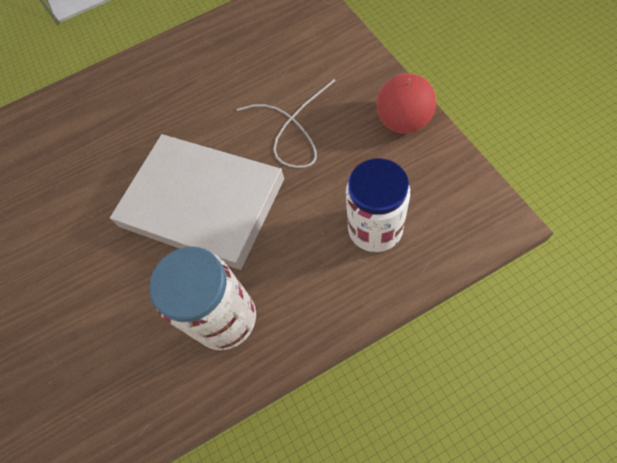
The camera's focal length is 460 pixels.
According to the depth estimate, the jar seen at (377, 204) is 49.4 cm from the camera.
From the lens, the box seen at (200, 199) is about 62.6 cm away.
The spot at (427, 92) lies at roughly 61.3 cm from the camera.
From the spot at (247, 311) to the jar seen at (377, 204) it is 19.2 cm.
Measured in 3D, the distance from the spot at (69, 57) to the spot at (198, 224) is 183.6 cm.
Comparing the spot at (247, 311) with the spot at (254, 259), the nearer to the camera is the spot at (247, 311).
